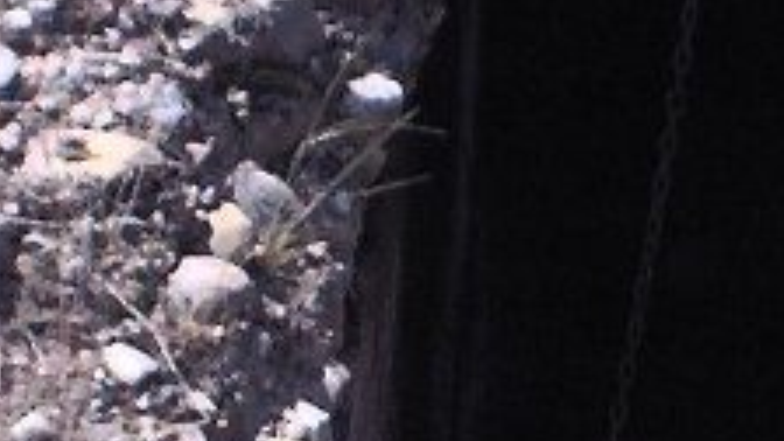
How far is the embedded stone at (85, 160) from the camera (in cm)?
502.0
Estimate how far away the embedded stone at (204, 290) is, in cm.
493.0
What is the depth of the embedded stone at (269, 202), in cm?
515.2
